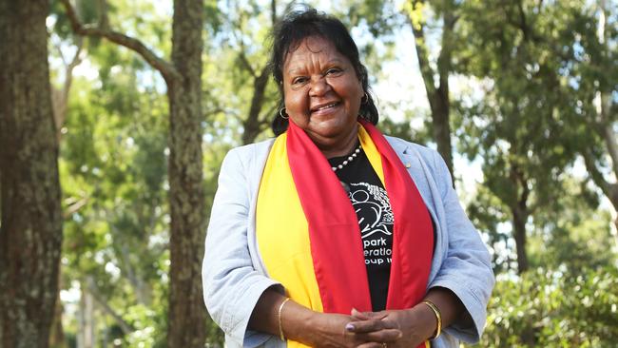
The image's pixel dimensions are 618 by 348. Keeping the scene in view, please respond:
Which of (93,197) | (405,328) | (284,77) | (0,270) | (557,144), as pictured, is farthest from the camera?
(93,197)

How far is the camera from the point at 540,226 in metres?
28.5

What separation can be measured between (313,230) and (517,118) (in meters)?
14.9

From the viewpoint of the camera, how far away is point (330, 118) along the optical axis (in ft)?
9.20

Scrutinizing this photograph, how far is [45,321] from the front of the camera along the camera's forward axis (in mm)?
7887

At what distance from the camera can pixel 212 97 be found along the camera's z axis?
21250 millimetres

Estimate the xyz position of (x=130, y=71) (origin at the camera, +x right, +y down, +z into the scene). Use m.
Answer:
(-4.94, -2.83, 24.80)

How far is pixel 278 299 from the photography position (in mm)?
2480

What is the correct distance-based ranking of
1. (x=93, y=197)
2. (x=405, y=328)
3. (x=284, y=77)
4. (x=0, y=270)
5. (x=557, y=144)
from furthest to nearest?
(x=93, y=197) → (x=557, y=144) → (x=0, y=270) → (x=284, y=77) → (x=405, y=328)

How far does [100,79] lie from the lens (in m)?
23.4

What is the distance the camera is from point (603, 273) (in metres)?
9.34

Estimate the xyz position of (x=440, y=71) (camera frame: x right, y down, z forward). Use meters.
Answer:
(2.17, -1.69, 14.78)

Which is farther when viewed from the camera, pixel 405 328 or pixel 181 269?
pixel 181 269

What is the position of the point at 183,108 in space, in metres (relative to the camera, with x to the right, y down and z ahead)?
(-1.35, -0.70, 9.59)

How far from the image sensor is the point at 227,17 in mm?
17656

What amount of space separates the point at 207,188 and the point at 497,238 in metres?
7.71

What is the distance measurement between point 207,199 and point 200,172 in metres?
15.1

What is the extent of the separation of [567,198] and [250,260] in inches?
910

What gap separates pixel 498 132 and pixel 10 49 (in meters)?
11.4

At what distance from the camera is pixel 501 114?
1753 cm

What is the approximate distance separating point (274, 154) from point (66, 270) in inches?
1217

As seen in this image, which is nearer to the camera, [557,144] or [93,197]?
[557,144]

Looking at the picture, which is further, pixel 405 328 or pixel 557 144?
pixel 557 144
